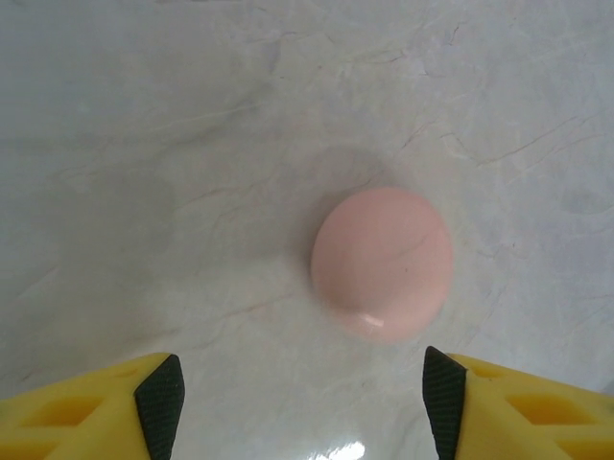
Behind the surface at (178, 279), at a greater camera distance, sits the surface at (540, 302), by 7 cm.
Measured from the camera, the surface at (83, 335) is 10 cm away.
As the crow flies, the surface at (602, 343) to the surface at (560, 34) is 16 cm.
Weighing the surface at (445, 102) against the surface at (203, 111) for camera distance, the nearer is the surface at (203, 111).
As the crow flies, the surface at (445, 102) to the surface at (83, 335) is 15 cm.
